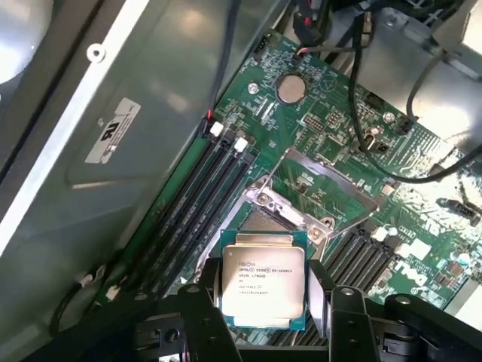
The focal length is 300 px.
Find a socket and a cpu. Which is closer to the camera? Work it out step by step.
Socket: at (263, 220), depth ~ 22.4 cm
Cpu: at (263, 280), depth ~ 13.7 cm
Comparison: 13.7 < 22.4
Answer: cpu
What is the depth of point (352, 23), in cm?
23.0
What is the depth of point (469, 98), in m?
0.22
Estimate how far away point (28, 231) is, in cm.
11.2
